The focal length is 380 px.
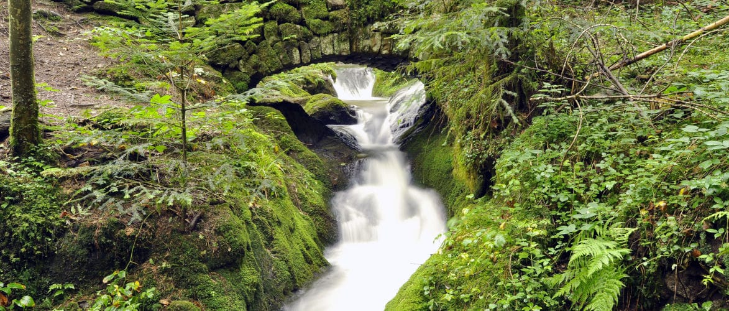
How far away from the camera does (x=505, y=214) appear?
13.1ft

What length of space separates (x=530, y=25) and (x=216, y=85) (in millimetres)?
6010

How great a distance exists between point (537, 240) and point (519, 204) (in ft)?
1.49

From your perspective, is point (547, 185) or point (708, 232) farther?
point (547, 185)

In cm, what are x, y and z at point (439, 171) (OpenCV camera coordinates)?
(157, 33, 800)

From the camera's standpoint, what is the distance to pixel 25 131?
4.06m

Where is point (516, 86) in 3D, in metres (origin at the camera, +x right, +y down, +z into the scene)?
(1.98, -0.90, 4.98)

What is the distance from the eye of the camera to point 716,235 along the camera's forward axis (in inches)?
93.9

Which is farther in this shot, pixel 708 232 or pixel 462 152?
pixel 462 152

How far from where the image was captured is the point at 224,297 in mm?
4031

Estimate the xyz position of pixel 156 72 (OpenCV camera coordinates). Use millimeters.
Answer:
(-1986, -794, 3658)

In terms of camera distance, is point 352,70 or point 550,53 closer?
point 550,53

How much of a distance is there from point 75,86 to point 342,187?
5081 mm

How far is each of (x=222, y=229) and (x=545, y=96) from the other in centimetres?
375

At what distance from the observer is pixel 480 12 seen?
13.6 feet

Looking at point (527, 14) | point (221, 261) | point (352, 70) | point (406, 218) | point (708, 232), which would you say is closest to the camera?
point (708, 232)

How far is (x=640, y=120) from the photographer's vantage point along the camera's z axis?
3646 mm

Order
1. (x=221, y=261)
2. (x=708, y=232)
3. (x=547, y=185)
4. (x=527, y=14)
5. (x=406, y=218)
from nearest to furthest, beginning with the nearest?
(x=708, y=232) → (x=547, y=185) → (x=221, y=261) → (x=527, y=14) → (x=406, y=218)

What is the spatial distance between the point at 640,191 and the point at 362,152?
723 centimetres

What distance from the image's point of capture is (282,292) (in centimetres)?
505

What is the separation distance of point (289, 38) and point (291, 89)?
159 inches

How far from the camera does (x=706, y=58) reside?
459 cm

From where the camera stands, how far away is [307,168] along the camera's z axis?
8227 mm
